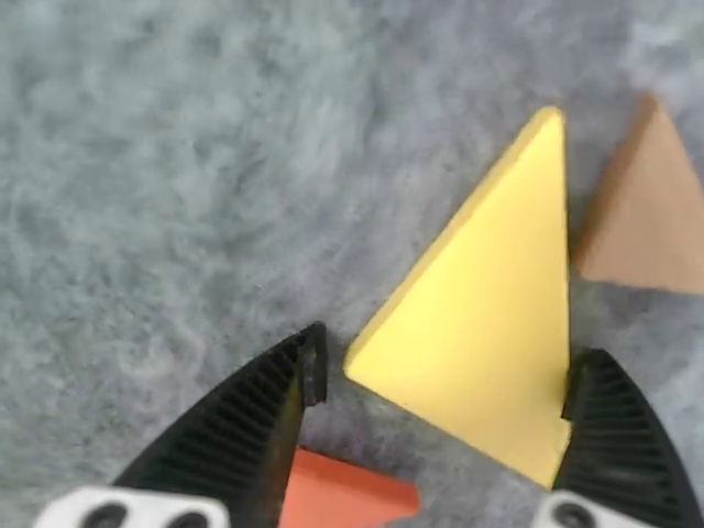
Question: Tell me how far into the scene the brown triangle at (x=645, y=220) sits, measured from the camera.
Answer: approximately 9.2 centimetres

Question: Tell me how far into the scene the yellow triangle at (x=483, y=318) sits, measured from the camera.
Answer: approximately 10.4 centimetres

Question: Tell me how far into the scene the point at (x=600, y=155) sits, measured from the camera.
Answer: approximately 9.6 centimetres

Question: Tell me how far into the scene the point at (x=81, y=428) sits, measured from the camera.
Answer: approximately 13.0 centimetres

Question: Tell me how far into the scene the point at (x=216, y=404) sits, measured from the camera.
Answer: approximately 9.2 centimetres

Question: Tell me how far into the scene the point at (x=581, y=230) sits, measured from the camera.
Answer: approximately 10.1 centimetres

